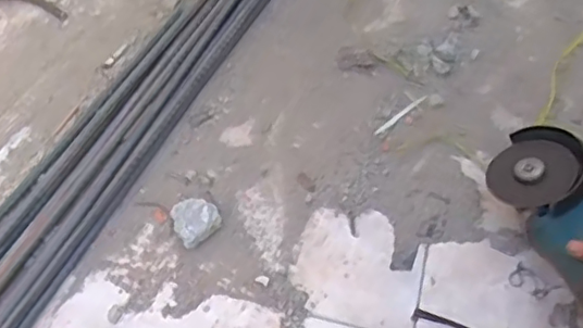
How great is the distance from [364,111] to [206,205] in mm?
243

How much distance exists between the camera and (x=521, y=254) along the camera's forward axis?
674 mm

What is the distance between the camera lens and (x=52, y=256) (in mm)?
652

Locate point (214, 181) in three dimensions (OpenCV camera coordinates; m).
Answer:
(-0.088, 0.021, 0.715)

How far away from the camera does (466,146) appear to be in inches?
29.61

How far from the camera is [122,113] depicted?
0.748m

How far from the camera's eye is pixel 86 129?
0.737 m

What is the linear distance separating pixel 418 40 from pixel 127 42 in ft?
1.278

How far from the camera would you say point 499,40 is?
0.872 metres

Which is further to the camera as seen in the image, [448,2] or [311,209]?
[448,2]

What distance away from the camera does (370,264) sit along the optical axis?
666 mm

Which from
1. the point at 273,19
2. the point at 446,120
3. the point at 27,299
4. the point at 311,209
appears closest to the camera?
the point at 27,299

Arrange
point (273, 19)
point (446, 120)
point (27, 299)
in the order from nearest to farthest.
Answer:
1. point (27, 299)
2. point (446, 120)
3. point (273, 19)

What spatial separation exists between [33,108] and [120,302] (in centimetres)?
29.9

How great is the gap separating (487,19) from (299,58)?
285 millimetres

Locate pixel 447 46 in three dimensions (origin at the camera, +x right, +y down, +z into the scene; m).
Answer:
(0.208, -0.157, 0.842)

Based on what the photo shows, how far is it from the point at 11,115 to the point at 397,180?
480 mm

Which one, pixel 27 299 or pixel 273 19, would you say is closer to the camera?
pixel 27 299

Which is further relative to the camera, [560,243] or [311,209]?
[311,209]

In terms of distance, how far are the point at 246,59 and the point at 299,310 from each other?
346 millimetres

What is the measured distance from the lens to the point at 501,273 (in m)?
0.667

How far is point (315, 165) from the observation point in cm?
73.4

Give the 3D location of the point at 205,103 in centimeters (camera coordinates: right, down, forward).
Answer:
(-10.8, -7.5, 77.6)
